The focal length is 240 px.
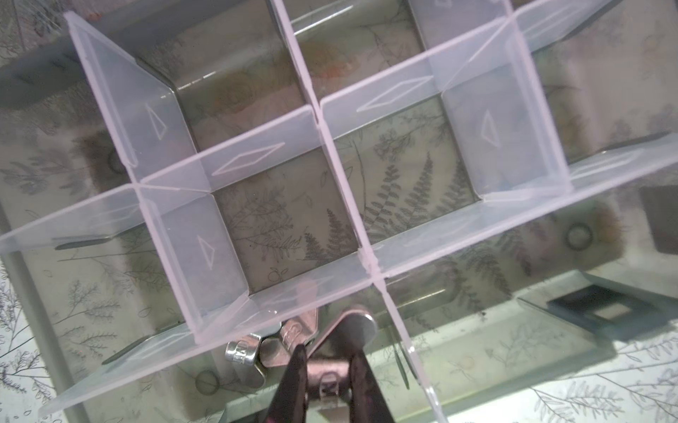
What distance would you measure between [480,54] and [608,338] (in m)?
0.118

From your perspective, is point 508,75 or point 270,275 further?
point 270,275

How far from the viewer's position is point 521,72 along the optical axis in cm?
8.3

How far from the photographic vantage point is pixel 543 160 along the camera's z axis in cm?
8.6

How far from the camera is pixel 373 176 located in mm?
140

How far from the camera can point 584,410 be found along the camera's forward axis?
142mm

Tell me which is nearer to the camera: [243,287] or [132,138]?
[132,138]

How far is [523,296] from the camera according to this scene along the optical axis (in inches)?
5.42

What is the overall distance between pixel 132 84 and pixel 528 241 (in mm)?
218

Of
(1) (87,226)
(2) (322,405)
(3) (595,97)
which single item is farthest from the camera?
(3) (595,97)

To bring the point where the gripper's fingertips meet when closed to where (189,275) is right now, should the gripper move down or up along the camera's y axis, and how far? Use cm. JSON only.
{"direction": "up", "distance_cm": 2.8}

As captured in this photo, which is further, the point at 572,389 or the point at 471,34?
the point at 572,389

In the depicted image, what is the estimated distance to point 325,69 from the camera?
0.139 meters

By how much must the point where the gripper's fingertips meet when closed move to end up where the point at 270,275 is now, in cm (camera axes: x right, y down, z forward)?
(-3.8, -1.7, 5.1)

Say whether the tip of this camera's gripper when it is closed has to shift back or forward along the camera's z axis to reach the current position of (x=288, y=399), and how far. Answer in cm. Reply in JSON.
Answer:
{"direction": "back", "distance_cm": 3.1}

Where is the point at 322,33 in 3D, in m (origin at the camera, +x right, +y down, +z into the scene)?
(-0.005, -0.100, 0.137)

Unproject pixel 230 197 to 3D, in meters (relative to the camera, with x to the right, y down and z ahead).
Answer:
(-0.062, -0.012, 0.145)

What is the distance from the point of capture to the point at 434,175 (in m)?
0.139

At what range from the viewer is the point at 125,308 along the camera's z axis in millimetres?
152

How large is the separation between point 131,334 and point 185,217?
10.2 centimetres

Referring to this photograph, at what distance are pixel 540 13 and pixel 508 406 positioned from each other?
19.0 cm

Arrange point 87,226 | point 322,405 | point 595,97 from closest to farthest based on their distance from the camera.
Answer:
point 322,405 → point 87,226 → point 595,97

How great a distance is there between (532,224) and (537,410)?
10.6cm

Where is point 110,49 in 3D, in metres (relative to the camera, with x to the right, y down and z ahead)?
(-0.094, -0.068, 0.101)

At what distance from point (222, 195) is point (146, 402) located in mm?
136

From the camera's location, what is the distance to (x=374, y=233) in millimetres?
142

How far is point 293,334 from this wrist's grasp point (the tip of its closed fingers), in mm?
43
